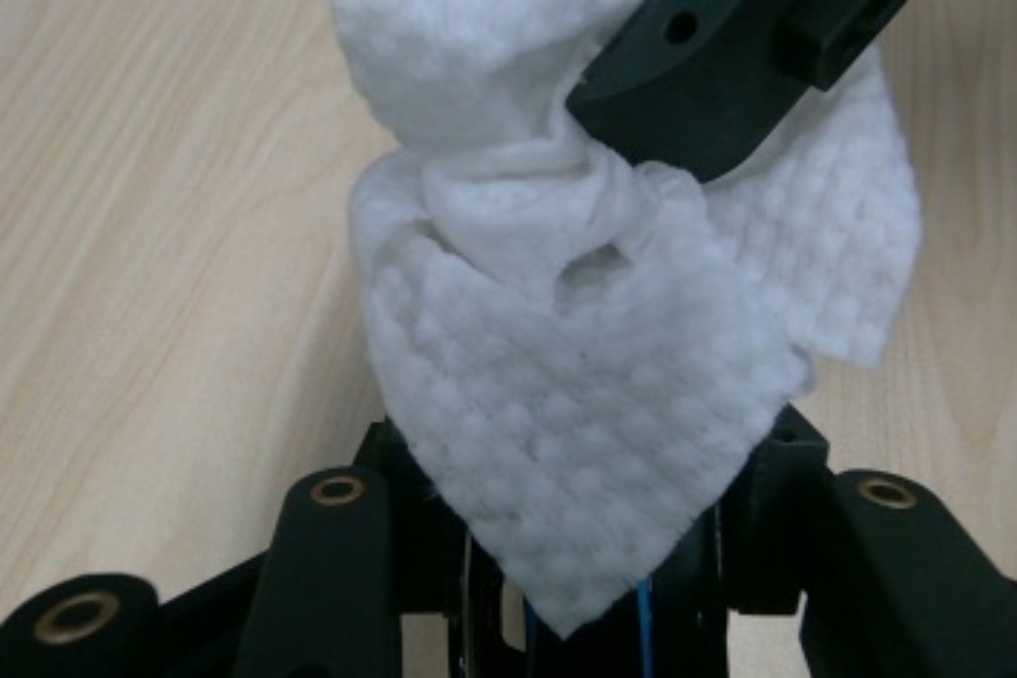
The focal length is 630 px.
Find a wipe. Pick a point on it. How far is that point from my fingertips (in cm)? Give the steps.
Where the fingertips would meet: pixel (570, 386), depth ≈ 11.4 cm
Wipe: pixel (584, 418), depth ≈ 5.9 cm
Ahead = object depth − fingertip depth = 5.9 − 11.4 = -5.5 cm
Right of the fingertips ≈ -0.3 cm
Down from the fingertips ≈ -0.1 cm
Total distance = √(ahead² + right² + down²) = √((-5.5)² + (-0.3)² + (-0.1)²) = 5.5 cm
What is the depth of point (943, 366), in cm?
14.8
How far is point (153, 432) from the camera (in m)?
0.142
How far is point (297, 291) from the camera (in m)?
0.154
